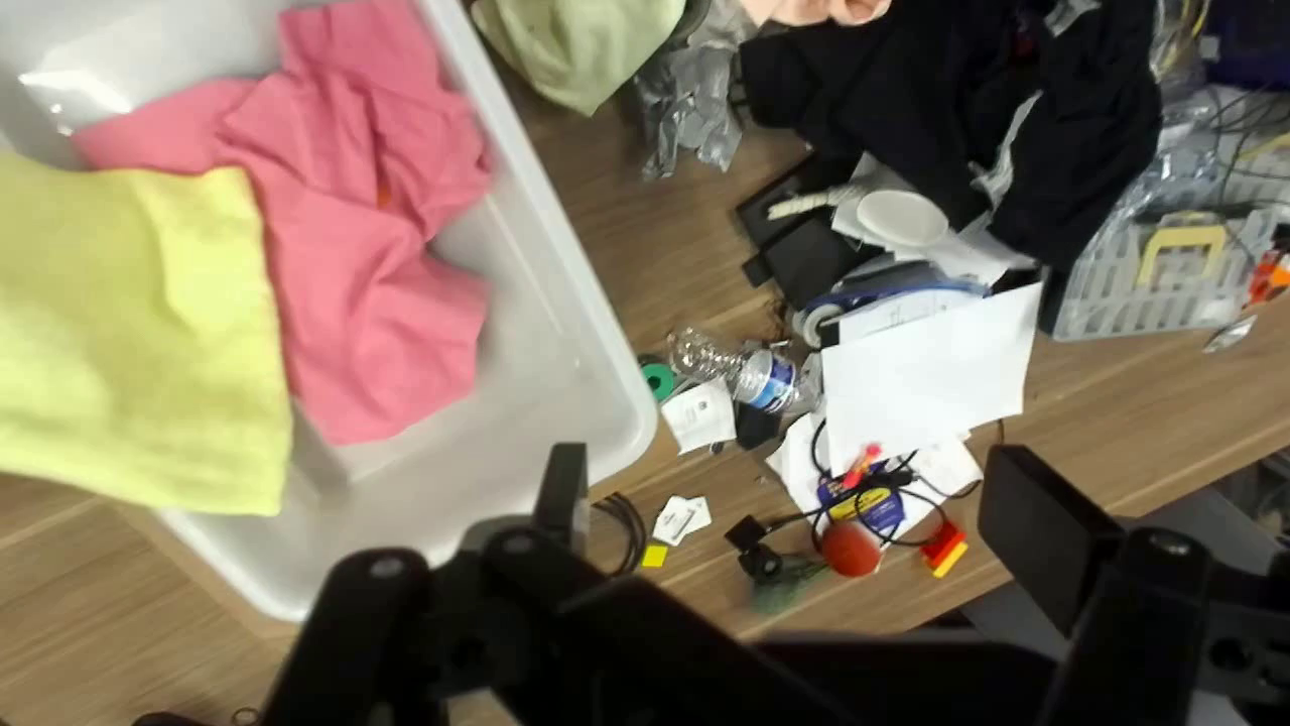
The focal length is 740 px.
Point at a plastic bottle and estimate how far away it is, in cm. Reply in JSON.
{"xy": [766, 379], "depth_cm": 83.9}
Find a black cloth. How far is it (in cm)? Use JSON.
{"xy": [947, 110], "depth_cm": 66.6}
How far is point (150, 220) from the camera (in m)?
0.400
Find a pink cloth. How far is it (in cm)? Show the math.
Location: (353, 273)
Edges: (248, 79), (442, 407)
Apparent size = sqrt((442 - 248)^2 + (407 - 79)^2) = 381 px
Actual size: about 21.0 cm
Depth = focal length * actual size / apparent size = 740 * 21.0 / 381 = 40.8 cm
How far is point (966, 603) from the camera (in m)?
1.235
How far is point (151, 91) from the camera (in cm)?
39.2
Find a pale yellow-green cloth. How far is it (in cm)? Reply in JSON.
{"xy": [585, 45], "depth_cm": 62.4}
